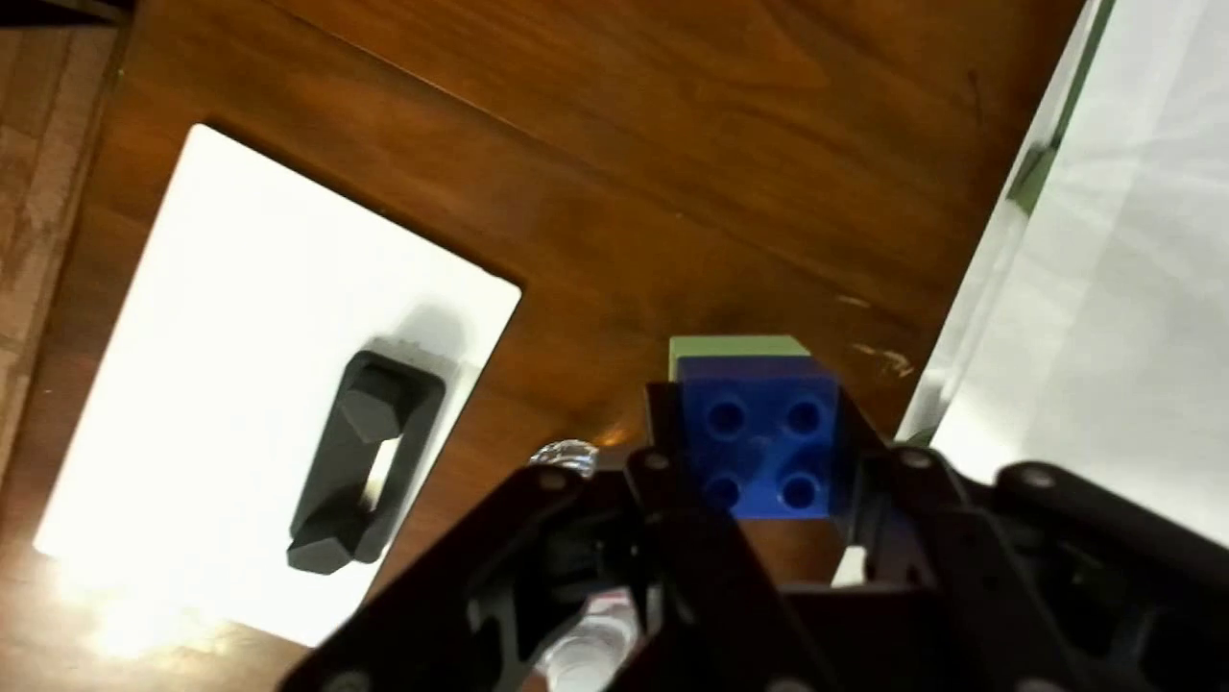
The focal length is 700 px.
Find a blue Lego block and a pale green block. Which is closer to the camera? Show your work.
Blue Lego block: at (761, 400), depth ≈ 14.3 cm
Pale green block: at (753, 347), depth ≈ 17.2 cm
Compare the depths: 14.3 < 17.2
Answer: blue Lego block
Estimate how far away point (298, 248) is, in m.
0.42
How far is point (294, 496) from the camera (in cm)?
46.6
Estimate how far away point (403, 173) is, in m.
0.42
